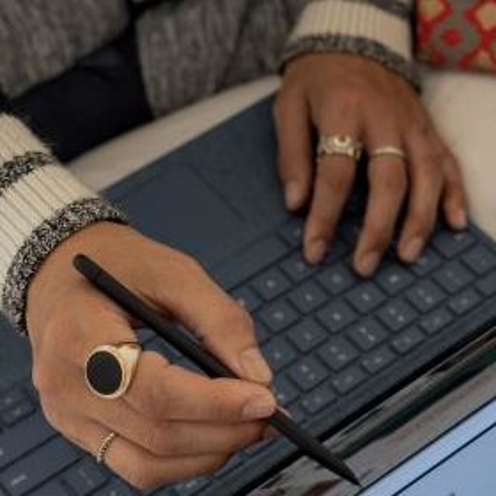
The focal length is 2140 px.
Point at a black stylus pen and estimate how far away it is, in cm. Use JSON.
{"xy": [206, 360], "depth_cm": 77.1}
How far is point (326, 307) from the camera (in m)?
0.947
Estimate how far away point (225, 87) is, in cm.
108.4
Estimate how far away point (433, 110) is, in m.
1.052
